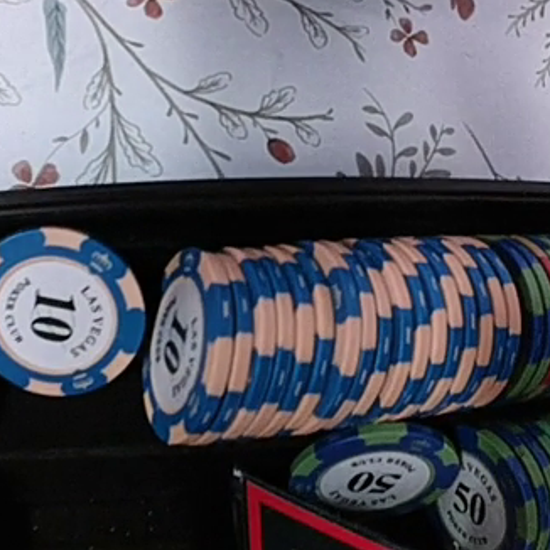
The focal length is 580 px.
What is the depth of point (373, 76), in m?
0.153
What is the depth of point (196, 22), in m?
0.146
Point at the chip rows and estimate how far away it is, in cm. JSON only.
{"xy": [353, 329], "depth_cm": 10.0}
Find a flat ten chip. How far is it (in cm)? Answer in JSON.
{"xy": [54, 311], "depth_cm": 11.7}
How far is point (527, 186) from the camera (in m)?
0.122
